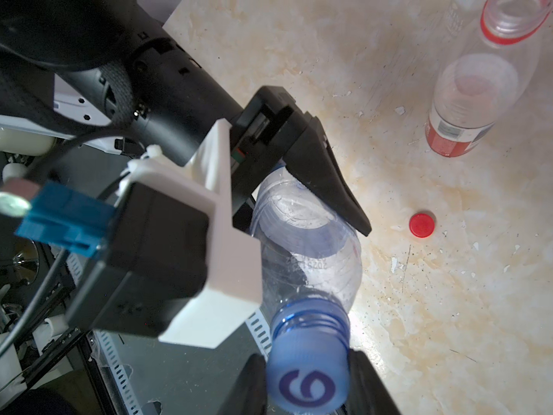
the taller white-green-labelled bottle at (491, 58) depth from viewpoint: 164 millimetres.
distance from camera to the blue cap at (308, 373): 82 millimetres.
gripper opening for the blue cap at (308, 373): 27 millimetres.
